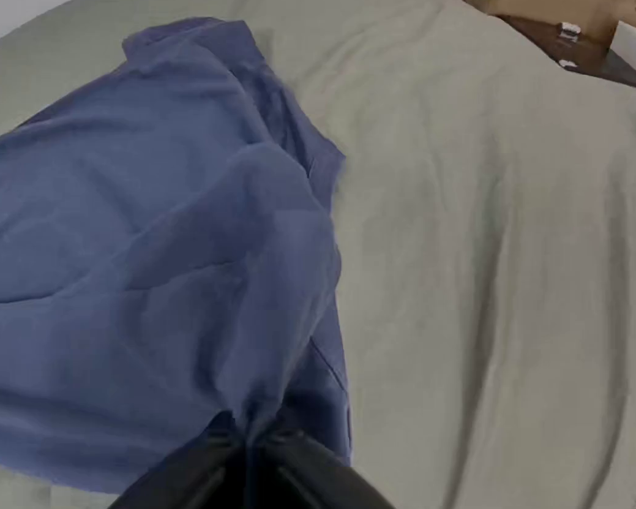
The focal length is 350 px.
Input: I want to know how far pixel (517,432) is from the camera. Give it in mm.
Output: The camera is 159 millimeters from pixel (517,432).
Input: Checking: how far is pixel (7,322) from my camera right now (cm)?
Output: Somewhere near 17.3 centimeters.
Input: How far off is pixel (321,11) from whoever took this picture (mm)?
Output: Maybe 394 millimeters.
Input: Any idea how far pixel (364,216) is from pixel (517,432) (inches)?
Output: My estimate is 6.3 inches.
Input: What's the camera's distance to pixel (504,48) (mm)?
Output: The camera is 362 millimeters from pixel (504,48).
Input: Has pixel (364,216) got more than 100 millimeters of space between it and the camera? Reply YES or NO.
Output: YES
